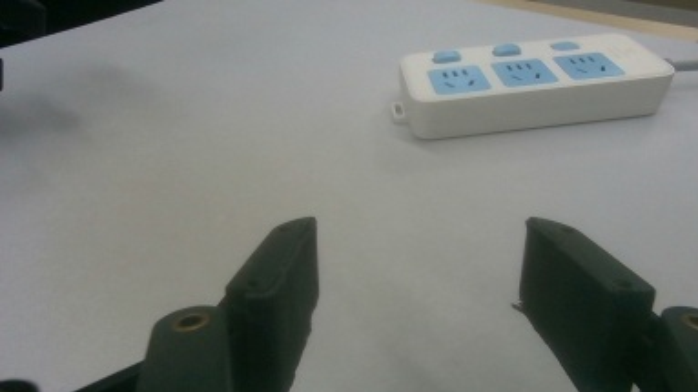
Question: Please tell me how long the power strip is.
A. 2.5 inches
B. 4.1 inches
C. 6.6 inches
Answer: C

